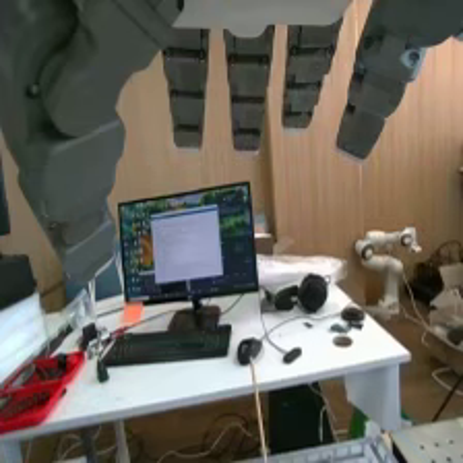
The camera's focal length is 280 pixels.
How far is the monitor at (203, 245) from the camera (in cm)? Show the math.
True size ≈ 53.1 cm
Edge pixels: (123, 252), (253, 242)
Size in the image = √((253 − 123)² + (252 − 242)²) = 130 px
Distance = focal length × true size ÷ size in the image = 280 × 53.1 ÷ 130 = 114.4 cm
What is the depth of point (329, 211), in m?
2.723
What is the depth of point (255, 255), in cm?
109.8
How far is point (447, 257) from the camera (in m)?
2.896
